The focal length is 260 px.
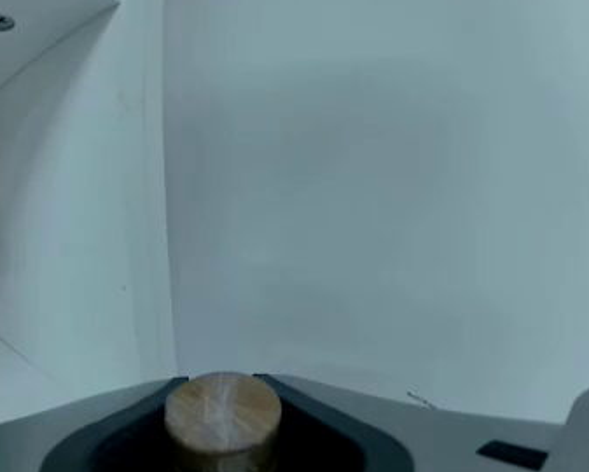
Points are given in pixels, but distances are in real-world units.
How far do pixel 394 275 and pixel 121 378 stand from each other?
14.53 inches

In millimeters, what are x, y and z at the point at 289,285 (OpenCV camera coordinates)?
(-7, 77, 413)

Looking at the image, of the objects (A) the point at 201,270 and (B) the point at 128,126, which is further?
(A) the point at 201,270

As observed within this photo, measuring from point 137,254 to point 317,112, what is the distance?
34.9 centimetres

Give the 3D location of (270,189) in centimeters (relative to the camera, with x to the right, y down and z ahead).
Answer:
(-3.5, -7.0, 39.7)

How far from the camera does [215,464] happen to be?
2.14 inches

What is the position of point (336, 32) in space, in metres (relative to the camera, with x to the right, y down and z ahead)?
(0.078, -0.297, 0.353)

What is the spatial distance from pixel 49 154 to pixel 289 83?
357 millimetres

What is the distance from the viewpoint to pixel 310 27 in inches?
14.02

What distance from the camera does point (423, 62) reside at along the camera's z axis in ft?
1.137

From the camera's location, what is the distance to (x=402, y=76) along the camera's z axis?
353 mm

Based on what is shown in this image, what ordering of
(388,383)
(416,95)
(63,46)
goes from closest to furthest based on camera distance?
(63,46) → (416,95) → (388,383)

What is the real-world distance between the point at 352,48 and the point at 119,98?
380 millimetres

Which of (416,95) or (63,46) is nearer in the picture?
(63,46)

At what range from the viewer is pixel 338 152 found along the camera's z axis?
0.379 meters

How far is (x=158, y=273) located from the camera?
10.7cm

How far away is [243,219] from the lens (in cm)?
40.8

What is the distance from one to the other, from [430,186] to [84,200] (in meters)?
0.398

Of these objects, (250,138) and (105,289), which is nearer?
(105,289)

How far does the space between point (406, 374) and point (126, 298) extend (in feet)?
1.482

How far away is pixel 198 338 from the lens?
0.449m

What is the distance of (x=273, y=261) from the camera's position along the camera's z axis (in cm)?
41.1

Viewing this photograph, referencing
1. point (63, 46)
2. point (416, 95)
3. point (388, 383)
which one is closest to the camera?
point (63, 46)
